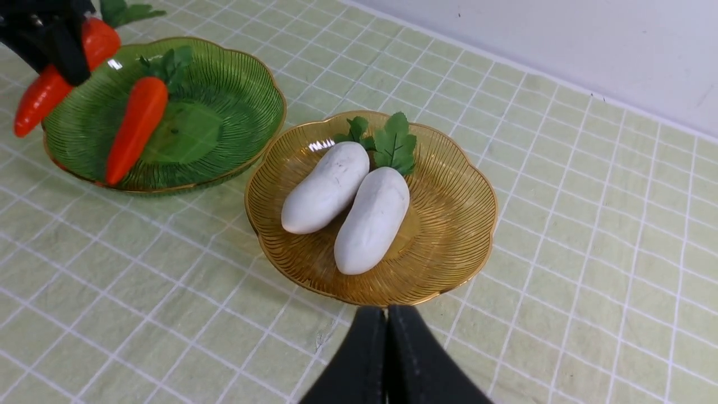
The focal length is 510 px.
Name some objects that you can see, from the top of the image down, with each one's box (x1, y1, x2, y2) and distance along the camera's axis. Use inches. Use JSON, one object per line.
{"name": "green glass plate", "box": [43, 38, 287, 195], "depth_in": 24.0}
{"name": "amber glass plate", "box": [245, 111, 498, 306], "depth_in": 20.8}
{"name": "white radish", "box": [281, 141, 370, 235], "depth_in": 19.3}
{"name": "white radish", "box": [334, 167, 409, 275], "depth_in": 18.7}

